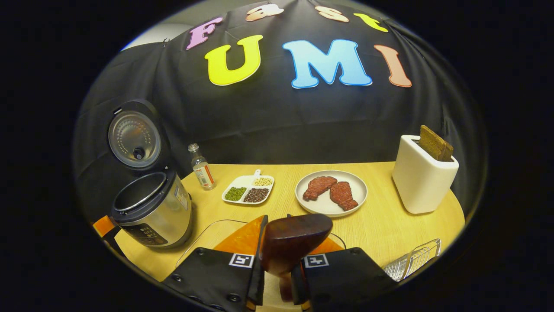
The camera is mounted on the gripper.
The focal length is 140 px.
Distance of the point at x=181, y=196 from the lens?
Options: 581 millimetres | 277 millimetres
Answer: 277 millimetres
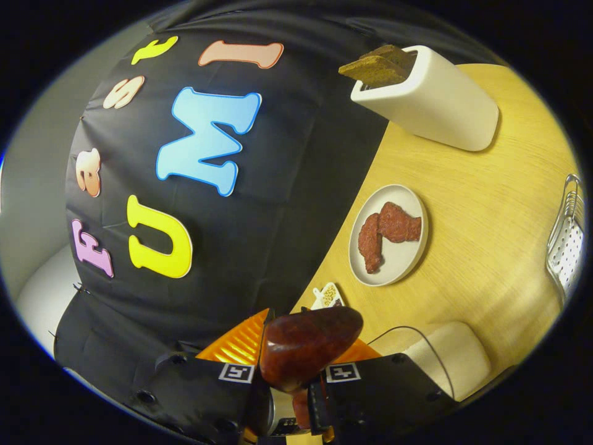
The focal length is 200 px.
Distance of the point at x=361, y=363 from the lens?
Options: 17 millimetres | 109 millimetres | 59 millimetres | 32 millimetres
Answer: 59 millimetres
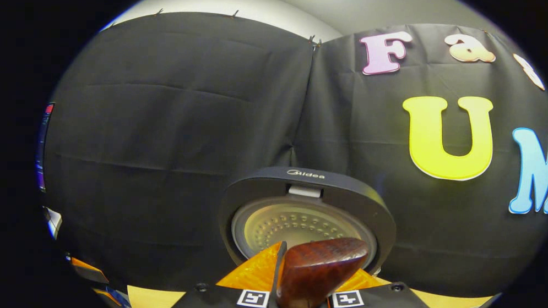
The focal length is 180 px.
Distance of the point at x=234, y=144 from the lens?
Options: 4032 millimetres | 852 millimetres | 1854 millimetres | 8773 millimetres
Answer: 852 millimetres
